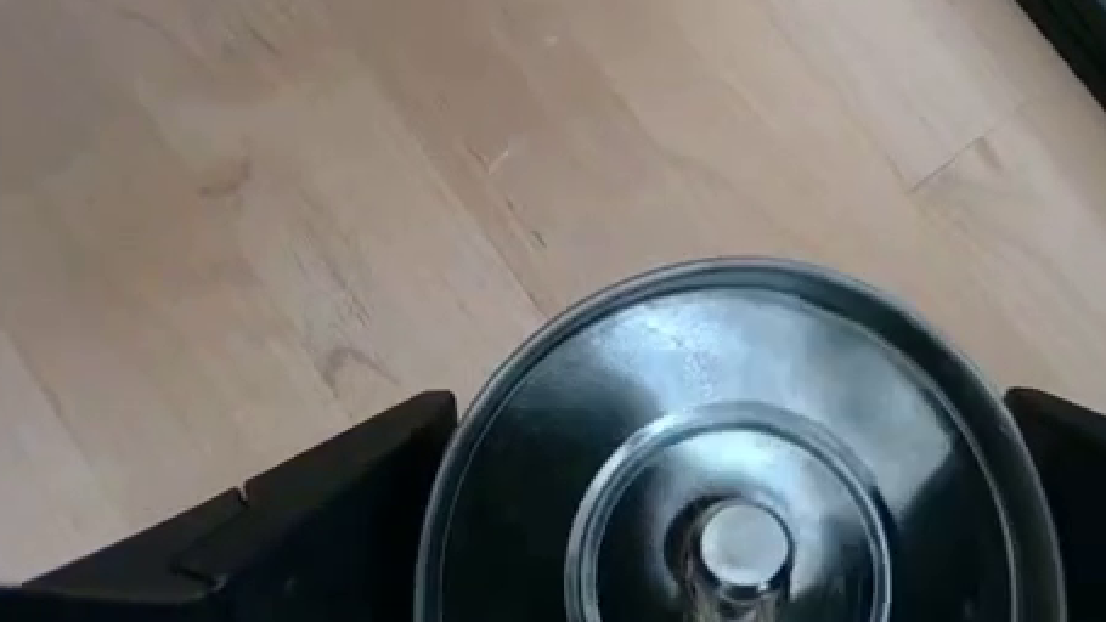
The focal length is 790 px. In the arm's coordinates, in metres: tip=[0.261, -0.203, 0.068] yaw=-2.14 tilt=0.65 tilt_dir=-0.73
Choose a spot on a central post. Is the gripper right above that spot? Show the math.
Central post: at (735, 550)
Where the gripper would land: (726, 423)
Gap right in the picture: about -0.006 m
Gap up in the picture: about -0.015 m
Picture right, in the arm's axes = (cos(yaw), sin(yaw)) = (cos(-2.14), sin(-2.14)) = (-0.539, -0.842)
Picture up, in the arm's axes = (-sin(yaw), cos(yaw)) = (0.842, -0.539)
Move = gap right * picture right + gap up * picture up = -0.006 * (-0.539, -0.842) + (-0.015) * (0.842, -0.539) = (-0.009, 0.013) m
New position = tip + move = (0.261, -0.203) + (-0.009, 0.013) = (0.252, -0.190) m
Distance to move = sqrt((-0.009)^2 + 0.013^2) = 0.016 m
Lined up (within 0.02 m)? 0.016 < 0.02, so yes
